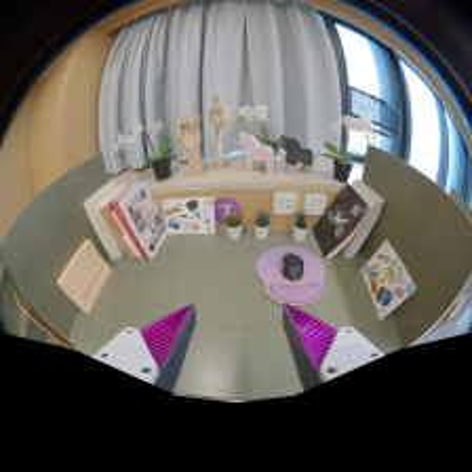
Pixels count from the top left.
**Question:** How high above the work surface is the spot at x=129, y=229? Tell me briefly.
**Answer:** The spot at x=129, y=229 is 5.4in above the work surface.

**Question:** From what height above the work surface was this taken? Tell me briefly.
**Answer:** The lens's height over the work surface is 17.3in.

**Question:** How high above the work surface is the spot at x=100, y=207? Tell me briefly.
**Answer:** The spot at x=100, y=207 is 9.1in above the work surface.

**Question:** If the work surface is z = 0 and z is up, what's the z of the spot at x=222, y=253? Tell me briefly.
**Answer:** The spot at x=222, y=253 is 0.0in above the work surface.

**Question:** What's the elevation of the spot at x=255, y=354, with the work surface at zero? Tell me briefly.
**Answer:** Relative to the work surface, the height of the spot at x=255, y=354 is 0.0in.

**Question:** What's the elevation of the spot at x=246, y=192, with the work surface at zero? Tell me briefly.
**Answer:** The spot at x=246, y=192 is 6.5in above the work surface.

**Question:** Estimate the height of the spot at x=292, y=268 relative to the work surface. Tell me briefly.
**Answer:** Measured up from the work surface, the spot at x=292, y=268 is at 1.6in.

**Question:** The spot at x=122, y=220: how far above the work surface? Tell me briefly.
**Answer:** Measured up from the work surface, the spot at x=122, y=220 is at 6.8in.

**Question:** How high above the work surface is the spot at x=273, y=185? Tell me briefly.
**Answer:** Relative to the work surface, the height of the spot at x=273, y=185 is 7.7in.

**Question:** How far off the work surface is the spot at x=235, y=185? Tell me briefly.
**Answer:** The spot at x=235, y=185 is 7.7in above the work surface.

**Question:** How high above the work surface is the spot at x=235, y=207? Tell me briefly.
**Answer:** Measured up from the work surface, the spot at x=235, y=207 is at 4.1in.

